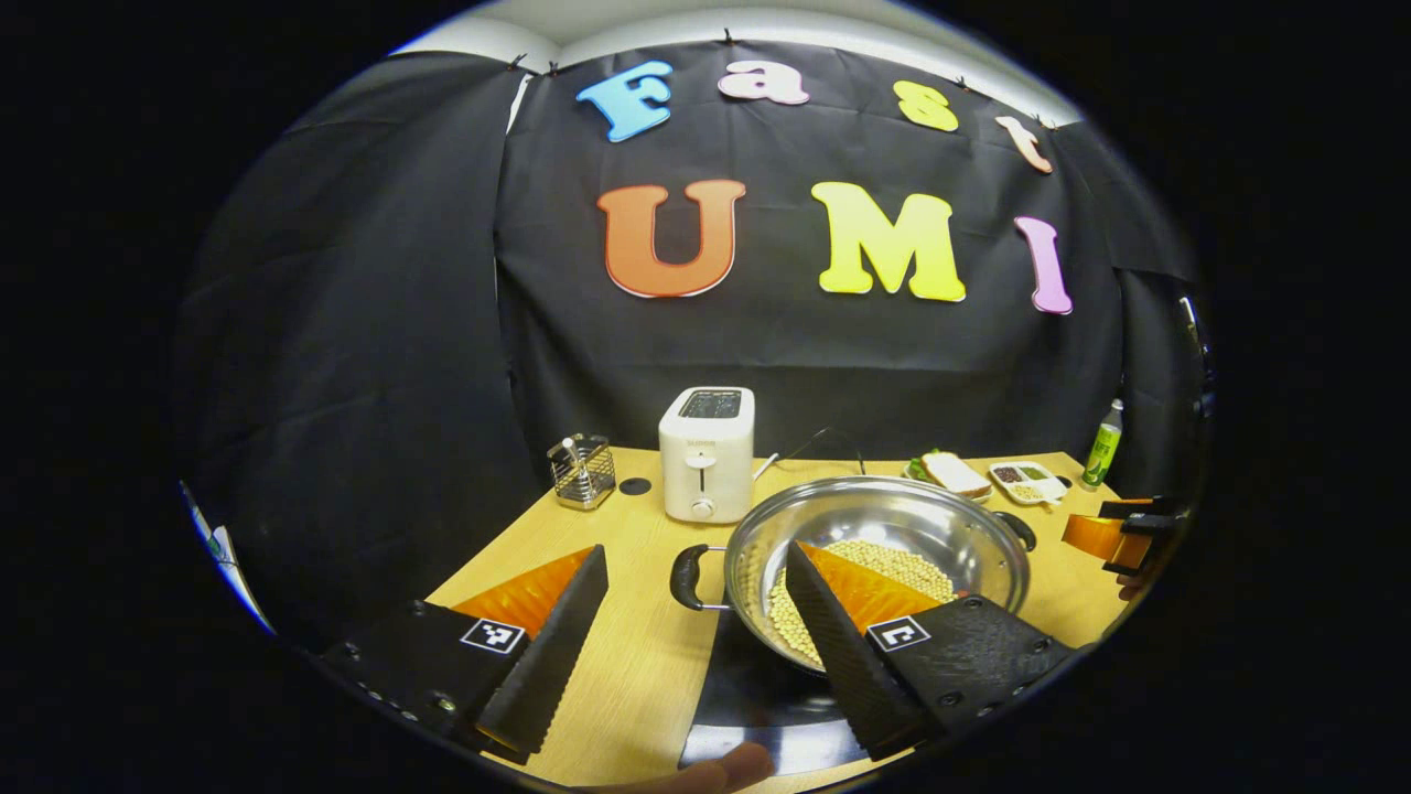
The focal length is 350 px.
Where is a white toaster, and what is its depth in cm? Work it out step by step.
Pixel: (708, 422)
Edge pixels: (661, 453), (752, 455)
Apparent size = sqrt((752 - 661)^2 + (455 - 453)^2) = 91 px
Actual size ≈ 11.4 cm
Distance from the camera = focal length * actual size / apparent size = 350 * 11.4 / 91 = 43.8 cm
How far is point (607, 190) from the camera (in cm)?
62.2
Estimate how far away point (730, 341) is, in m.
0.703
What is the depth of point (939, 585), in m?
0.235
